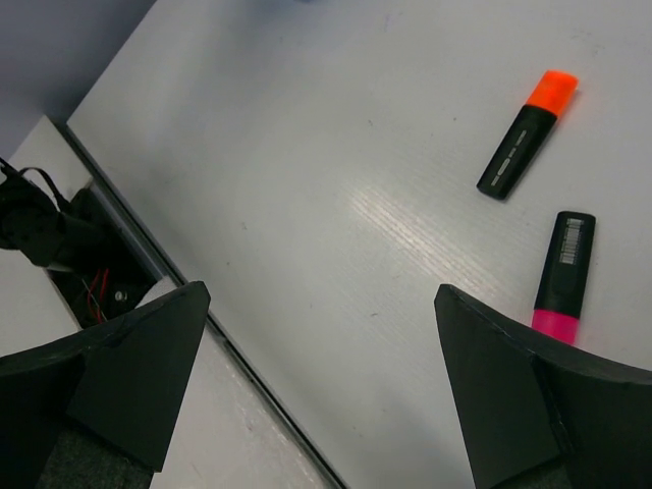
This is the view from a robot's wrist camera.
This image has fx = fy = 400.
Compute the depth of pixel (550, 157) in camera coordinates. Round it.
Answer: 30 centimeters
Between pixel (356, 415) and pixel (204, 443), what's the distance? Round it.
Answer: 15 centimeters
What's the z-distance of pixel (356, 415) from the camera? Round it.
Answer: 31 centimeters
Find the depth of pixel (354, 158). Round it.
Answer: 37 centimeters
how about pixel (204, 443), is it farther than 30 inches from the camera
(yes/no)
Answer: no
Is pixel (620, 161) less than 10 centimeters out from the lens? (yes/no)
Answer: no
